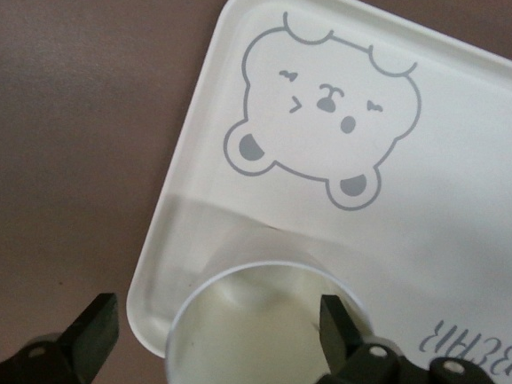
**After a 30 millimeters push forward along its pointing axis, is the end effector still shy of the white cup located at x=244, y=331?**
no

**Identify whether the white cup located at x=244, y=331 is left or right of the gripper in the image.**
right

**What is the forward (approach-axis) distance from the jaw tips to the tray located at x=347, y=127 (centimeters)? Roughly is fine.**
4

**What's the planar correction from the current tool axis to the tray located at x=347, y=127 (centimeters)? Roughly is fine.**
right 7; up 9

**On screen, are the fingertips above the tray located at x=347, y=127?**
no

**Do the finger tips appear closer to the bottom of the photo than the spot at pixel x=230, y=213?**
yes

